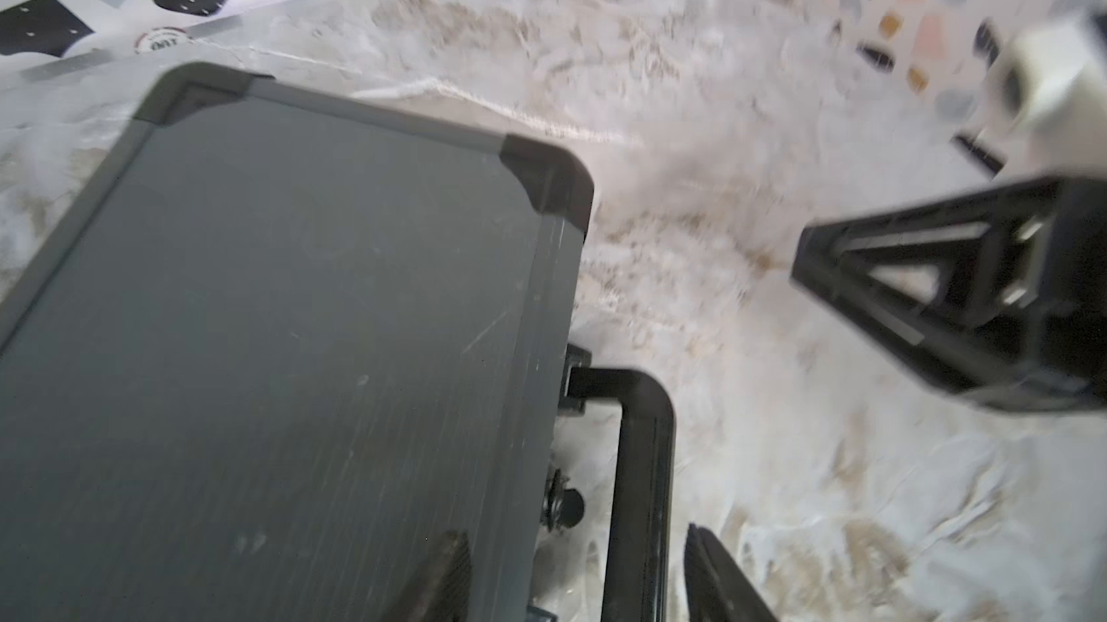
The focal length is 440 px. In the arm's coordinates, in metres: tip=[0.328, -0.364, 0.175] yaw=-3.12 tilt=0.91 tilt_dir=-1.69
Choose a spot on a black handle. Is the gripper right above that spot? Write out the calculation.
Black handle: pixel (632, 616)
Going straight down, the gripper lands at: (544, 537)
Gap right in the image ≈ 0.030 m
Gap up in the image ≈ -0.022 m
Image right, in the arm's axes = (cos(yaw), sin(yaw)) = (cos(-3.12), sin(-3.12)) = (-1.000, -0.022)
Image up, in the arm's axes = (-sin(yaw), cos(yaw)) = (0.022, -1.000)
Move = gap right × image right + gap up × image up = 0.030 × (-1.000, -0.022) + (-0.022) × (0.022, -1.000) = (-0.030, 0.021) m
Target = tip + move = (0.328, -0.364) + (-0.030, 0.021) = (0.298, -0.343) m
Distance to move = √((-0.030)² + 0.021²) = 0.037 m
Lined up (within 0.02 m)? 0.037 ≥ 0.02, so no
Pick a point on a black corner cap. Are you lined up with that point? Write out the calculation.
Black corner cap: pixel (549, 171)
Going straight down, the gripper lands at: (544, 537)
Gap right in the image ≈ -0.003 m
Gap up in the image ≈ 0.151 m
Image right, in the arm's axes = (cos(yaw), sin(yaw)) = (cos(-3.12), sin(-3.12)) = (-1.000, -0.022)
Image up, in the arm's axes = (-sin(yaw), cos(yaw)) = (0.022, -1.000)
Move = gap right × image right + gap up × image up = -0.003 × (-1.000, -0.022) + 0.151 × (0.022, -1.000) = (0.006, -0.151) m
Target = tip + move = (0.328, -0.364) + (0.006, -0.151) = (0.334, -0.515) m
Distance to move = √(0.006² + (-0.151)²) = 0.151 m
Lined up (within 0.02 m)? 0.151 ≥ 0.02, so no
